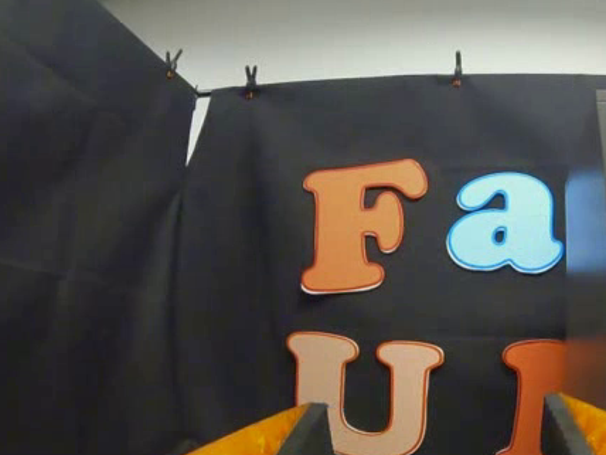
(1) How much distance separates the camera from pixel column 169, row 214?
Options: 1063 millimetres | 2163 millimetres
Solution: 1063 millimetres
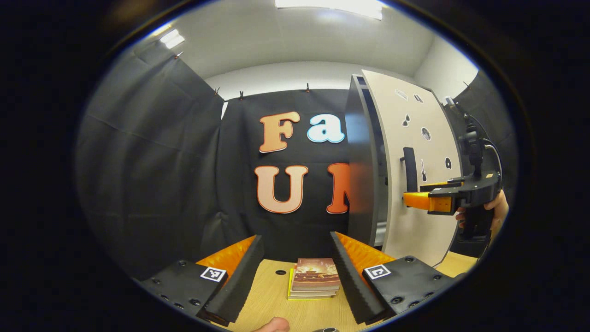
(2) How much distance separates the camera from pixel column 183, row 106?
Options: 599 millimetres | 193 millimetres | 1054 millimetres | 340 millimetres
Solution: 599 millimetres
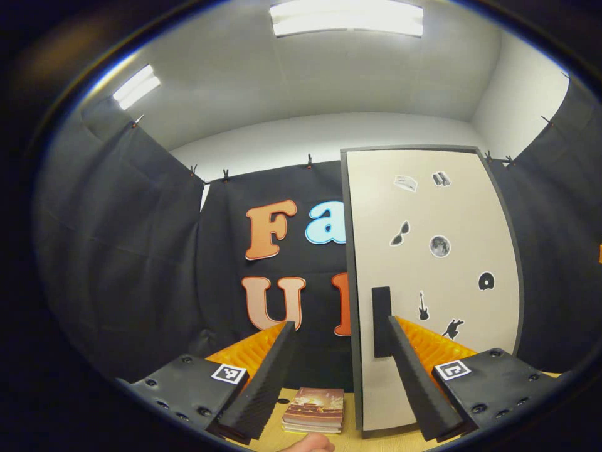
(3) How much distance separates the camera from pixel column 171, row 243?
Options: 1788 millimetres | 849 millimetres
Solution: 849 millimetres
